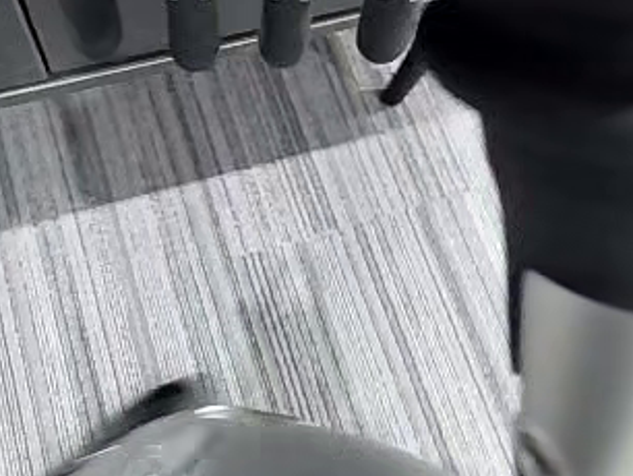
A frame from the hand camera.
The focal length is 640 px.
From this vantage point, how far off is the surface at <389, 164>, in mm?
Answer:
Roughly 684 millimetres.
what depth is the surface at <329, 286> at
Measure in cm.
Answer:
Its depth is about 63.8 centimetres.
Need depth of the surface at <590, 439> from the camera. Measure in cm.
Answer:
Depth: 8.2 centimetres.
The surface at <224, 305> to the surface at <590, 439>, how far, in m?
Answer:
approx 0.551 metres
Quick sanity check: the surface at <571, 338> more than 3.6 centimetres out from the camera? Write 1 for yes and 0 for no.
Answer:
1
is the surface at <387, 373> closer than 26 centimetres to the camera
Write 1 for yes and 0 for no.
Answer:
0
